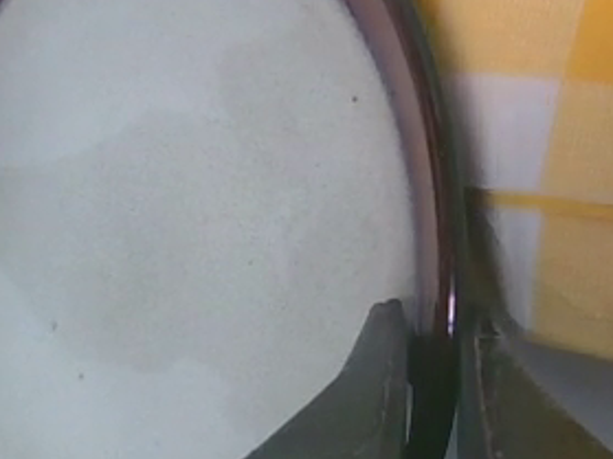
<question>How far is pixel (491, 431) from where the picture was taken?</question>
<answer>About 0.089 m.</answer>
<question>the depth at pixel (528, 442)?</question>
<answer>About 0.085 m.</answer>
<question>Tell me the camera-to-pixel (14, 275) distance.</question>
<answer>About 0.245 m.</answer>
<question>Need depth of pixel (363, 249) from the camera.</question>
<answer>About 0.166 m.</answer>
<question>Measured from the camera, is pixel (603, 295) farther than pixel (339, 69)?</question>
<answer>No.</answer>
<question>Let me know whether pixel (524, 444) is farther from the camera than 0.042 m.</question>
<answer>Yes.</answer>
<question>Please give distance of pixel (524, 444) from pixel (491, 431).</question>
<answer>About 0.005 m.</answer>
